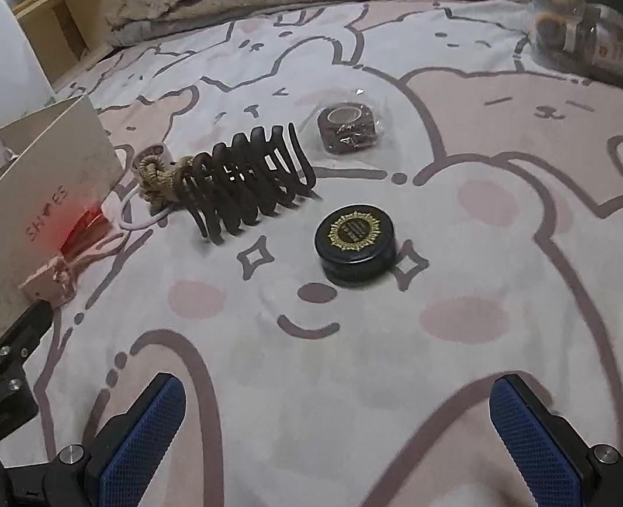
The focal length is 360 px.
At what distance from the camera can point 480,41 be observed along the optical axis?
401 millimetres

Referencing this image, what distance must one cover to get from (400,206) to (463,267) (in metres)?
0.065

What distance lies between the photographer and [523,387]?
3.47 inches

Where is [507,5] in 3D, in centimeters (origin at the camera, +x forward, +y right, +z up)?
(45.6, 33.2, 44.7)

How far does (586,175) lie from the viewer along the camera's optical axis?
221mm

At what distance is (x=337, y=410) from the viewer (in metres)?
0.164

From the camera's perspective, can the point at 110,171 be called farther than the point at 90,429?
Yes

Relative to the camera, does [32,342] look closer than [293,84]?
Yes

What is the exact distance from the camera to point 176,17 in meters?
0.742

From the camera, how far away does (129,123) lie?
48.3 centimetres

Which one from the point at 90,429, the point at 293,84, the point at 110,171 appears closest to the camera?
the point at 90,429

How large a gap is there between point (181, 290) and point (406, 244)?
0.155 meters

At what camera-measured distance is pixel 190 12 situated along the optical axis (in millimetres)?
726

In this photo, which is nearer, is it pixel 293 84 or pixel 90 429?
pixel 90 429

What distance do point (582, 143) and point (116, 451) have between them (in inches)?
14.61

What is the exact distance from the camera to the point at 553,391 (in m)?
0.138

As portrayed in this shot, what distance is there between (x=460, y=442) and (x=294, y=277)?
13.7 cm

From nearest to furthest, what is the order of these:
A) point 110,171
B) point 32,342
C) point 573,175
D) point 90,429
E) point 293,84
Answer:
point 32,342 → point 90,429 → point 573,175 → point 110,171 → point 293,84

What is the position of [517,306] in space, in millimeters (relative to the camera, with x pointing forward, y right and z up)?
(174, 113, -28)

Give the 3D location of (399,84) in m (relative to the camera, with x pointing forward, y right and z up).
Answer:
(0.357, 0.093, 0.186)

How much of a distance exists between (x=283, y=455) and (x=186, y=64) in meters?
0.649

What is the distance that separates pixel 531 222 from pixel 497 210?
0.084 feet

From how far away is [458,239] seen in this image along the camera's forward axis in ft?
0.697
